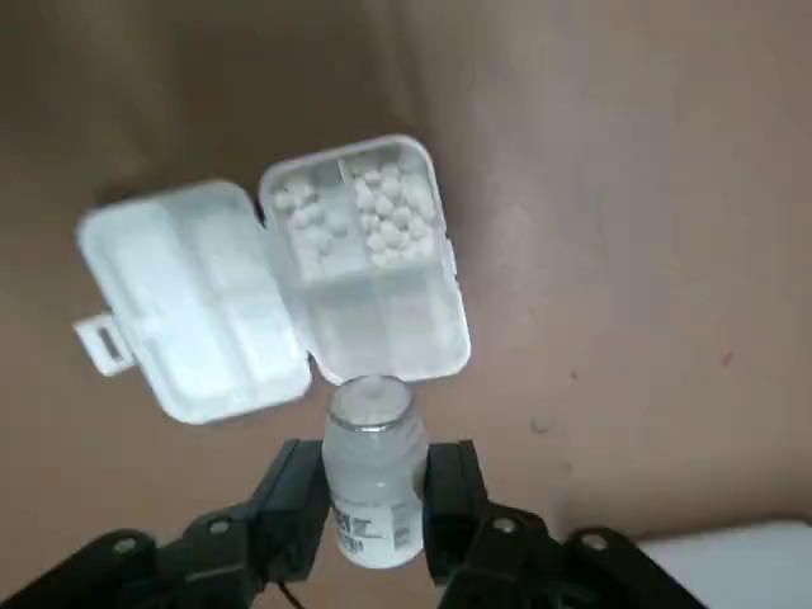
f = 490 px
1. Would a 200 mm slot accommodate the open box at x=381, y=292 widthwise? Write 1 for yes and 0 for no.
1
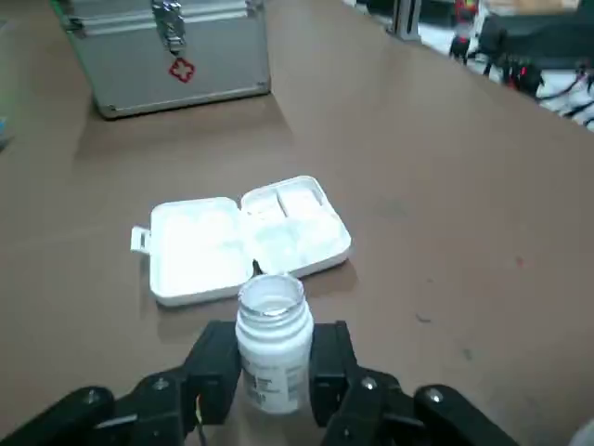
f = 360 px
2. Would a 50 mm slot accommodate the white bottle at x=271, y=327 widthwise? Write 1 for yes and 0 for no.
1
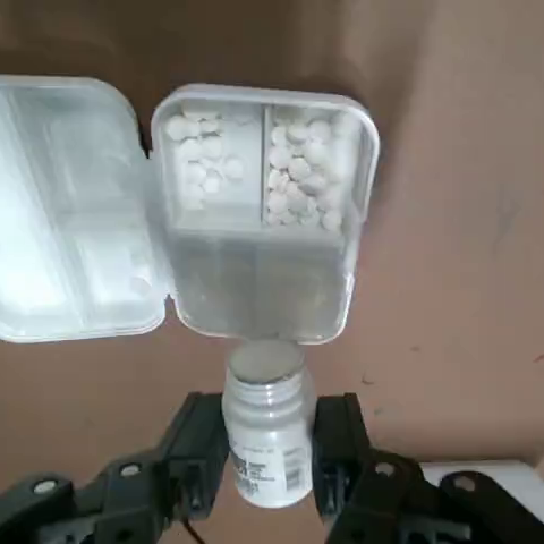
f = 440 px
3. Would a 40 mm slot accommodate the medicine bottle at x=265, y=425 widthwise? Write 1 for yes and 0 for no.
1
